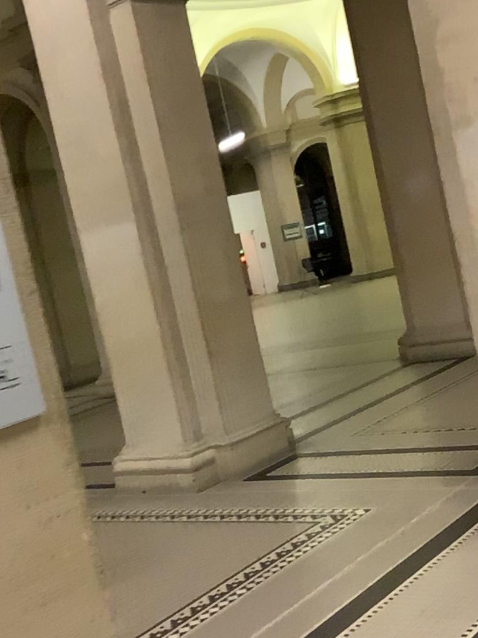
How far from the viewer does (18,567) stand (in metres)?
1.66

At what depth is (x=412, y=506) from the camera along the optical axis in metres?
4.85

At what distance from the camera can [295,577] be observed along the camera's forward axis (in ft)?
13.7

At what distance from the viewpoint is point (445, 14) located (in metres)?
4.68

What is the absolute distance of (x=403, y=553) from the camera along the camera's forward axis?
4.16 m

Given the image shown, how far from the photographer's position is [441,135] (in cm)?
487

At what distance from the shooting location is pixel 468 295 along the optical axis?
16.1 feet

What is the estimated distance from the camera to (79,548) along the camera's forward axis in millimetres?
1770
